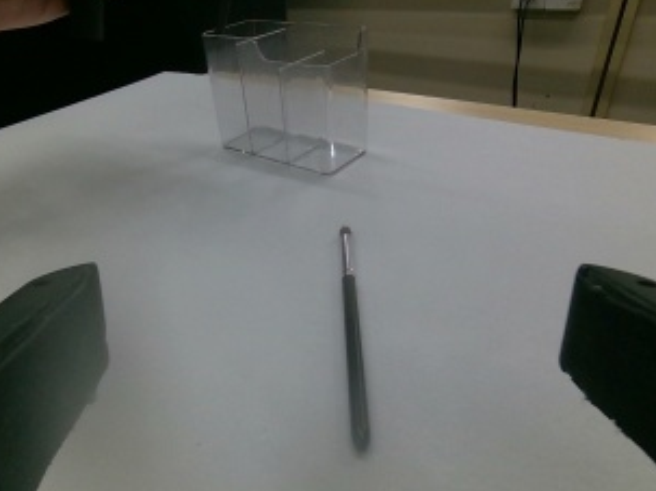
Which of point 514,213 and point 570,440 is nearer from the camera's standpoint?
point 570,440

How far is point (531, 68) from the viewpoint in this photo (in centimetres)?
142.0

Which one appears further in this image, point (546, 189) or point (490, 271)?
point (546, 189)

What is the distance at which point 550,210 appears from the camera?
1.038 ft

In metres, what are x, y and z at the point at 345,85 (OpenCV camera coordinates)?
(0.012, -0.118, 0.349)

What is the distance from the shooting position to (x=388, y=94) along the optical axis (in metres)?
0.60

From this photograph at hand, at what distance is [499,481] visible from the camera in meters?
0.17

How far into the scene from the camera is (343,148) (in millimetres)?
375

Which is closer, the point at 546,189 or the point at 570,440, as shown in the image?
the point at 570,440

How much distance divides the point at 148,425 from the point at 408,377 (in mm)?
113

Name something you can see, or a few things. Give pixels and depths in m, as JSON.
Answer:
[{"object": "organizer", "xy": [291, 91], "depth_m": 0.349}]

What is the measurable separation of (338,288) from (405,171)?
0.15m

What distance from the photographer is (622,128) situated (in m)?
0.47

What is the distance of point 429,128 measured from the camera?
17.39 inches

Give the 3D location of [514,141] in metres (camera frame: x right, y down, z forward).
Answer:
(0.155, -0.087, 0.408)

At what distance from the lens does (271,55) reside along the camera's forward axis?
0.39m

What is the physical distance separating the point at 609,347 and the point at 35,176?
45.4 centimetres

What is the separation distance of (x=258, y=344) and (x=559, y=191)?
9.33 inches
